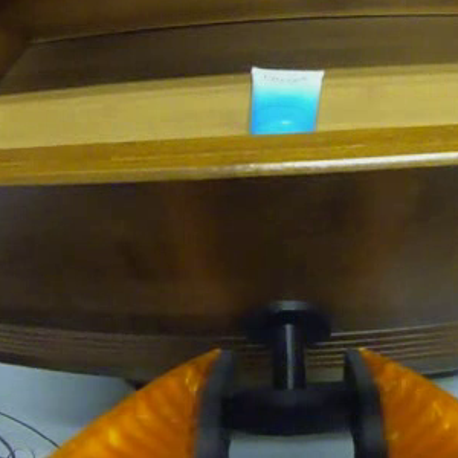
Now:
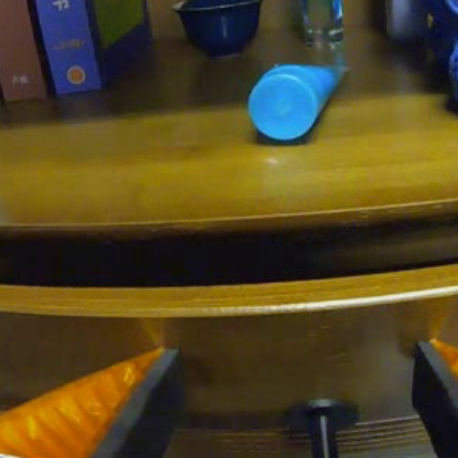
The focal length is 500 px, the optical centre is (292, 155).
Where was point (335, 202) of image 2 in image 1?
out of view
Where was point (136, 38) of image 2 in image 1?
out of view
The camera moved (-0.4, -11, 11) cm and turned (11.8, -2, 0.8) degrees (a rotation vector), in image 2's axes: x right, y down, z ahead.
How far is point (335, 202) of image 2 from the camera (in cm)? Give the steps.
In image 1: out of view, so can't triangulate
Depth ≈ 16.7 cm
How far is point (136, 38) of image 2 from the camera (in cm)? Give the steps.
In image 1: out of view, so can't triangulate
Depth ≈ 43.1 cm
